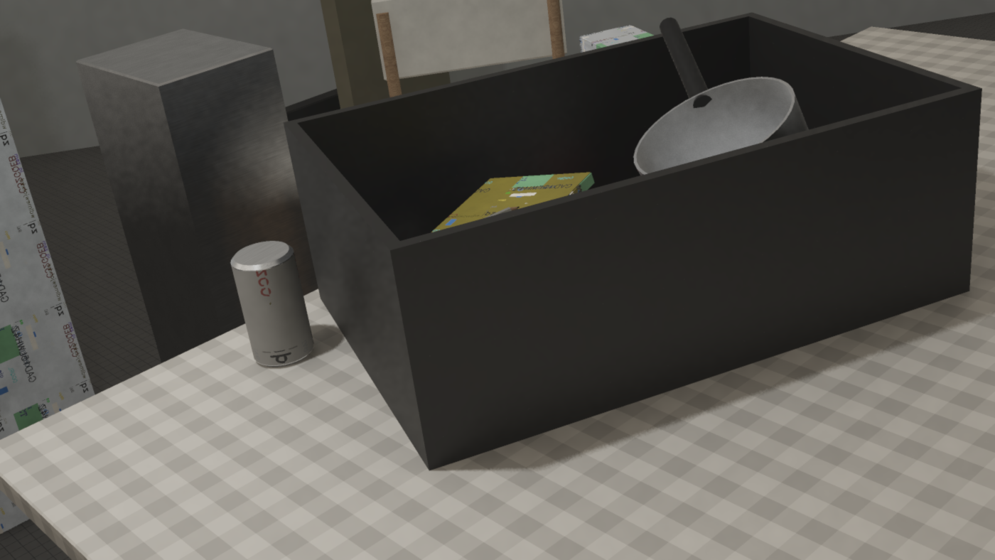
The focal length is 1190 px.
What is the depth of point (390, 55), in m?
2.66
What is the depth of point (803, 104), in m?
1.41
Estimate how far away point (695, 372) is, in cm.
114.3
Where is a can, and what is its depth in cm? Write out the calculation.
Pixel: (273, 303)
Endpoints: (258, 242), (288, 365)
Span in pixels = sqrt((288 - 258)^2 + (365 - 242)^2) = 127 px
True span ≈ 13.4 cm
Depth = focal length * true span / span in pixels = 1190 * 13.4 / 127 = 125.6 cm
